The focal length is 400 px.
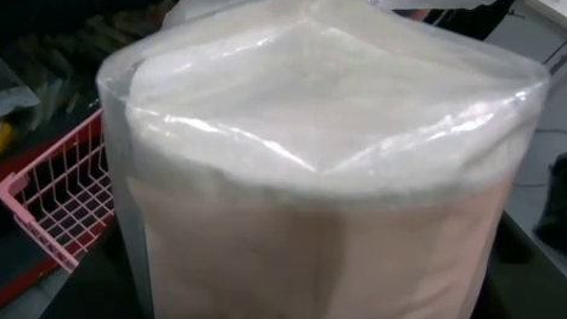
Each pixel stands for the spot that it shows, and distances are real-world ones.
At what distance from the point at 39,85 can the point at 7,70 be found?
0.062m

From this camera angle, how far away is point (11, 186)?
1.817 ft

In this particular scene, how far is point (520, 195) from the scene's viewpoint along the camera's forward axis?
1.655 m

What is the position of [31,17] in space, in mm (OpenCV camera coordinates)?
(-580, -325, 895)

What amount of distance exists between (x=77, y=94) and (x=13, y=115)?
136 mm

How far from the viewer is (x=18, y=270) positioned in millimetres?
1047

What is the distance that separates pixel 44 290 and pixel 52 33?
0.683 m

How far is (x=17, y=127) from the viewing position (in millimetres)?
787

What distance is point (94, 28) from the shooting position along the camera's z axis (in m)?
0.994

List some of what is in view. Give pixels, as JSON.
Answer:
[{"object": "pink cart", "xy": [62, 197]}]

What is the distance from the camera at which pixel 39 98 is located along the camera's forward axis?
808mm

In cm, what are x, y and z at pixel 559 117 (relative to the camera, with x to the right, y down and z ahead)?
(135.1, -20.8, 203.8)

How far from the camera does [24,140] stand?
80.7 centimetres

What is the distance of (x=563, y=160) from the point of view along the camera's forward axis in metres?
1.755

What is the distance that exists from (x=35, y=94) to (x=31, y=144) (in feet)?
0.343
